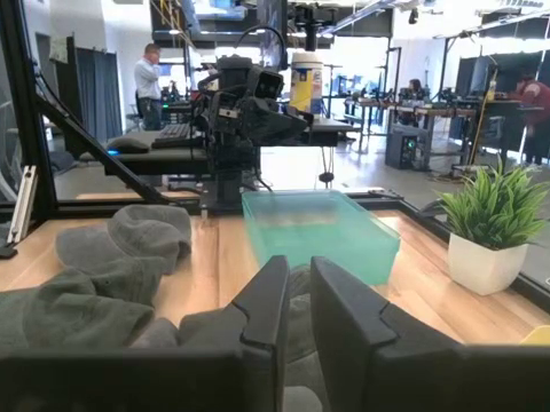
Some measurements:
Suppose a robot drags the hat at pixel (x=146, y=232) a little to the left. Relative to the image, is that toward the centre or away from the centre?
A) away from the centre B) toward the centre
-> A
Which side of the image, left or right, is nearer to the hat?
A) left B) right
-> A
